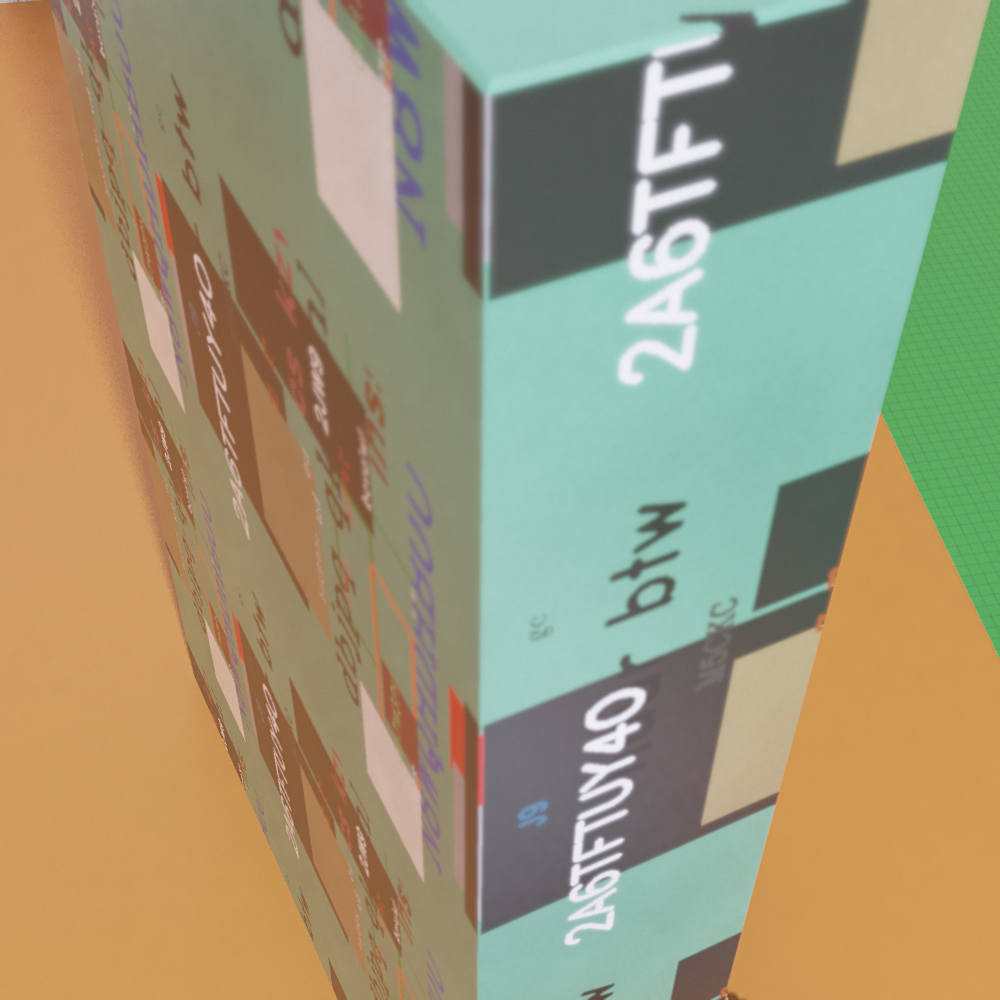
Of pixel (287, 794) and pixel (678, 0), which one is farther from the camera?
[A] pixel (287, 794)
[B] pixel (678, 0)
A
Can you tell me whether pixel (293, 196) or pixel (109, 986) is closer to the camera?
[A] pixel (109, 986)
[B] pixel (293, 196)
B
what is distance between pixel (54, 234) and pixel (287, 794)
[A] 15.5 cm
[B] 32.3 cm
B
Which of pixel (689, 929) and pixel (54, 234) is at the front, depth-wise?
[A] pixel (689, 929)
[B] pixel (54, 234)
A
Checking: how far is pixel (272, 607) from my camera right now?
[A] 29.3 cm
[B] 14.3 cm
A
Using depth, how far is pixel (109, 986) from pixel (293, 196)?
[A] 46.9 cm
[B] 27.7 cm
B
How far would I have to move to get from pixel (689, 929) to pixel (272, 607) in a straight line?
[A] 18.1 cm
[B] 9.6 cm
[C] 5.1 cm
B
